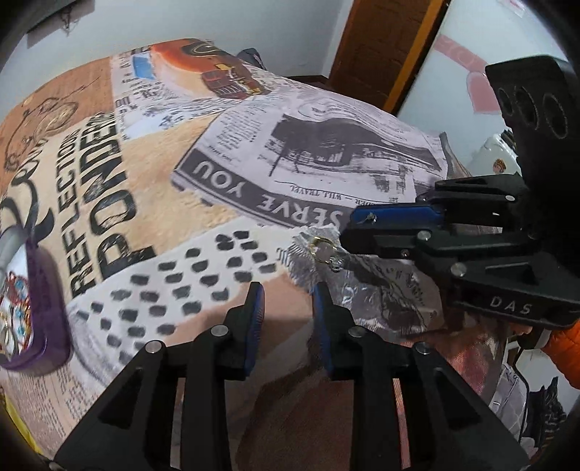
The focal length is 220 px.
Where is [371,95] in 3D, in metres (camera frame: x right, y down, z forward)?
(0.663, -1.148, 1.507)

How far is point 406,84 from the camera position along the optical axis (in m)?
0.794

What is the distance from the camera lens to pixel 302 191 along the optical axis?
177mm

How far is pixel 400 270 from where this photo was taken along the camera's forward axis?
5.43 inches

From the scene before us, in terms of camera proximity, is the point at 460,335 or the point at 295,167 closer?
the point at 460,335

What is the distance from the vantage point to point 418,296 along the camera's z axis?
0.437ft

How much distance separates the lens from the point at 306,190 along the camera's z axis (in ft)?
0.580

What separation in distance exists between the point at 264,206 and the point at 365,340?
4.85 inches

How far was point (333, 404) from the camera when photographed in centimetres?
9.5

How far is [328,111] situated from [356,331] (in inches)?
9.06

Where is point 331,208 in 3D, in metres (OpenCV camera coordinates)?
(0.030, -0.019, 0.165)

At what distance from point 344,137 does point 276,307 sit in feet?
0.543

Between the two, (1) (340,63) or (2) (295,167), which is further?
(1) (340,63)

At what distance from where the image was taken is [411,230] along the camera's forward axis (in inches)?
3.92

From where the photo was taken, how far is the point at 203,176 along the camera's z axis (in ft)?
0.521

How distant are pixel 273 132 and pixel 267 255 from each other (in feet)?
0.417

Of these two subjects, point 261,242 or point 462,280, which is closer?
point 462,280
